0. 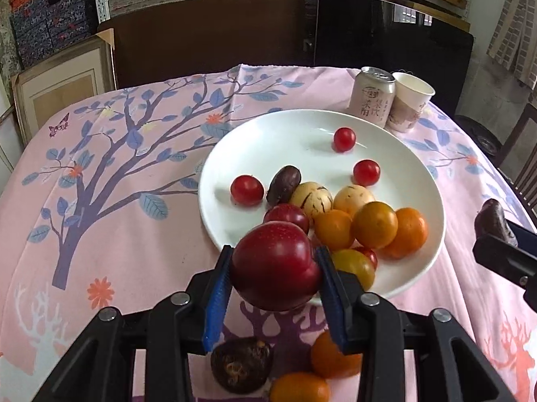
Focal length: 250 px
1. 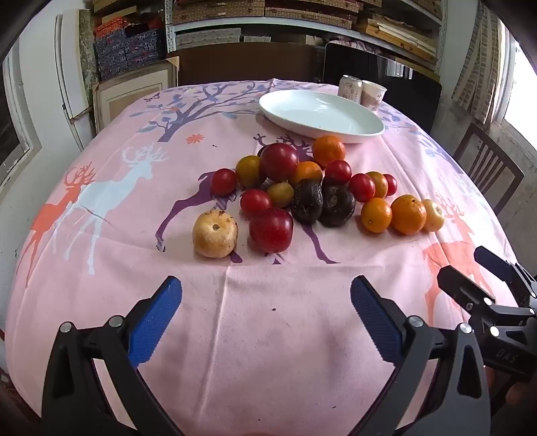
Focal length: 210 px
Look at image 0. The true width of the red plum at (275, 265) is 4 centimetres.
